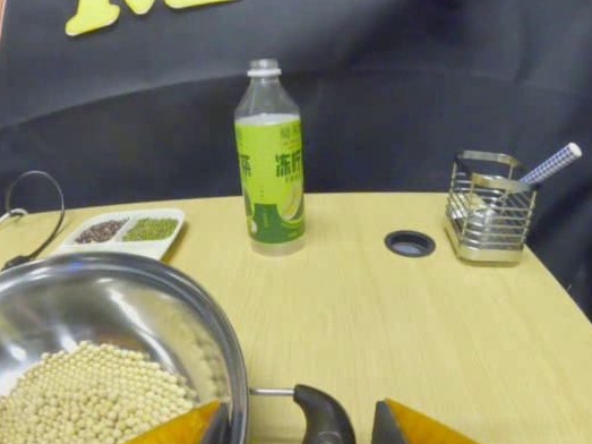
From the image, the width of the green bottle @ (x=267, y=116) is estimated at 5.7 centimeters.
